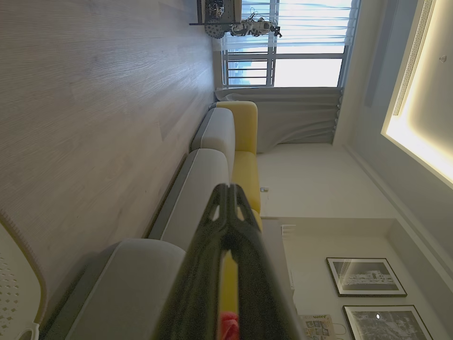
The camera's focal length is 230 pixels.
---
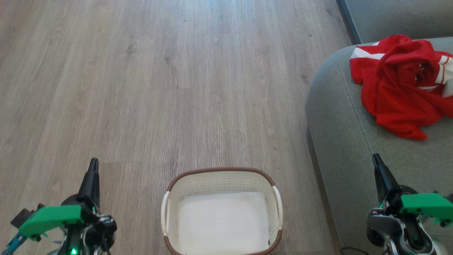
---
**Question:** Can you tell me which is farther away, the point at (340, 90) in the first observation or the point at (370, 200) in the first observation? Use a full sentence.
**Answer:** For the point at (340, 90) in the first observation versus the point at (370, 200) in the first observation, the deeper object is the point at (340, 90) in the first observation.

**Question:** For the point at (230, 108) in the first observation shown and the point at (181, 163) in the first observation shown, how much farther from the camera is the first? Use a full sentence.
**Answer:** The depth of the point at (230, 108) in the first observation shown minus the depth of the point at (181, 163) in the first observation shown comes out to 1.22 m.

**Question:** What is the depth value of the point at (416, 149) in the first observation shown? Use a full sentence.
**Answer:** The distance between the lens and the point at (416, 149) in the first observation shown is 2.68 m.

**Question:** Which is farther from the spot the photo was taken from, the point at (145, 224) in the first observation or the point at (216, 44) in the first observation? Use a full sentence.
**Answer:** Given the point at (145, 224) in the first observation and the point at (216, 44) in the first observation, the farther one from the lens is the point at (216, 44) in the first observation.

